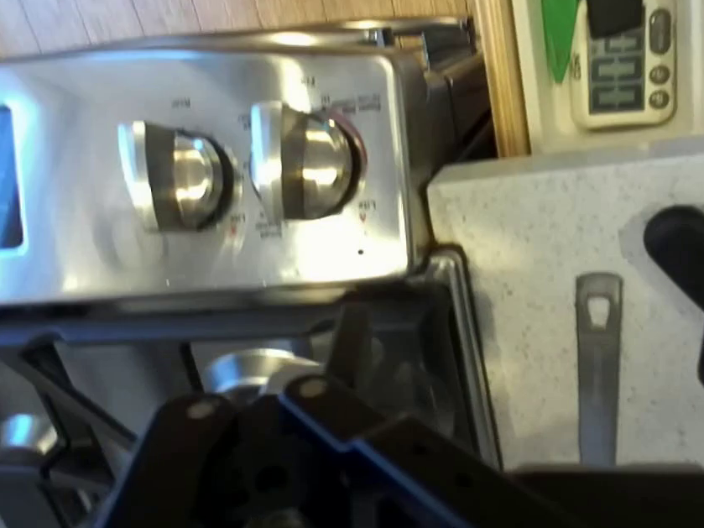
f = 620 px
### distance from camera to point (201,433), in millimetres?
105 mm

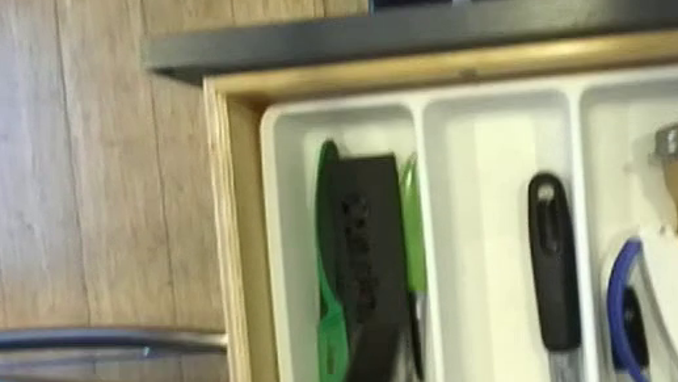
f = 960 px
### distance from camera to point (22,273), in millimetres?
1594 mm

